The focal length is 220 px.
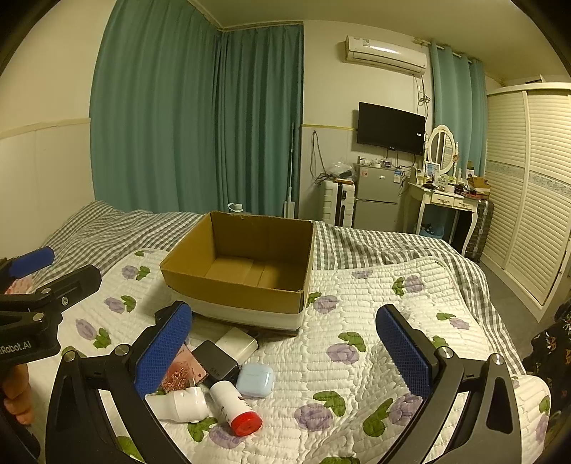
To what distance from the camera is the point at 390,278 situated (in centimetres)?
41.2

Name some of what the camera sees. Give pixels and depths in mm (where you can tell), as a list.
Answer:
- red cap (246, 423): 172 mm
- flowered white quilt (375, 343)
- light-blue earbud case (255, 380): 237 mm

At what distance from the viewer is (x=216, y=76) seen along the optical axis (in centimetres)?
181.6

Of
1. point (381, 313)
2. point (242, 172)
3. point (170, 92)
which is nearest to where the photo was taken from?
point (381, 313)

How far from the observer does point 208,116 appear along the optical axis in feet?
6.200

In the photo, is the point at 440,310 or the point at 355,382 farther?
the point at 440,310

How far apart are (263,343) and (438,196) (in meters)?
1.975

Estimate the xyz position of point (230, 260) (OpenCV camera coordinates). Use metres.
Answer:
(-0.120, 0.046, 0.470)

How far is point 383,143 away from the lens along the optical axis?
6.190 ft

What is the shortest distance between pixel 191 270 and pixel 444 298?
48.5 cm

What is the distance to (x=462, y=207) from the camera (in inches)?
61.93

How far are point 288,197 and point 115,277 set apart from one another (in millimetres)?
2068

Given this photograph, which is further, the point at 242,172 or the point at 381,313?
the point at 242,172

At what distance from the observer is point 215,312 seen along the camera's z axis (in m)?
0.303

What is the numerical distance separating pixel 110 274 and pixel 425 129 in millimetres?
2631

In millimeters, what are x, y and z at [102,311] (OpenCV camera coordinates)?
(-320, 126, 271)

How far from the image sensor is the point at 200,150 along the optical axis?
6.130ft

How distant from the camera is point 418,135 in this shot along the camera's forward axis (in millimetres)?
1775
